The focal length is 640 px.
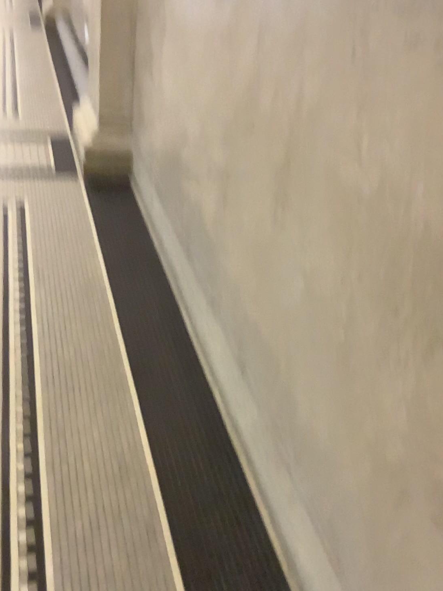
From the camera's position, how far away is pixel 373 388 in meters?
1.19

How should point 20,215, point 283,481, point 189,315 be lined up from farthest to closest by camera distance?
point 20,215
point 189,315
point 283,481

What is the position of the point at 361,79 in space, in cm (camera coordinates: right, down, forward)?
(26, -40, 119)

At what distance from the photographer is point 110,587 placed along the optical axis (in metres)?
1.53

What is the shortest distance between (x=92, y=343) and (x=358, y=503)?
1.34 metres

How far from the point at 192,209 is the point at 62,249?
0.87 meters

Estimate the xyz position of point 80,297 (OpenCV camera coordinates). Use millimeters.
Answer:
(-577, 8, 2615)

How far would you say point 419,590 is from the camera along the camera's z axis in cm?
107

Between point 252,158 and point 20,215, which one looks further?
point 20,215

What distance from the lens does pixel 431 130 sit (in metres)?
1.00

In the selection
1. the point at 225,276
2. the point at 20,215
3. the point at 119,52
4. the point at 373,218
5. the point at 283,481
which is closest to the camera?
the point at 373,218

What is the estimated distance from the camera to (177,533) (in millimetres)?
1691

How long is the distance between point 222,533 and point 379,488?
664 mm

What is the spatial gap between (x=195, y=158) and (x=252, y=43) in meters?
0.64

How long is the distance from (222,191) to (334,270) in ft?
2.56

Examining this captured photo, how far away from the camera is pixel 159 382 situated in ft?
7.27

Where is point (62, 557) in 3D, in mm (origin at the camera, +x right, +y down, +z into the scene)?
(-397, 653, 1585)

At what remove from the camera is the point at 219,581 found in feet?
5.20

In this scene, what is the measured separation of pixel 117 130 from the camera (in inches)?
141

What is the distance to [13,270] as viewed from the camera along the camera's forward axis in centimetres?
274

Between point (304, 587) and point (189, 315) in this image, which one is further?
point (189, 315)

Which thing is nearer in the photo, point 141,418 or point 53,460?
point 53,460

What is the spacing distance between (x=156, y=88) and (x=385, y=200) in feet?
6.63
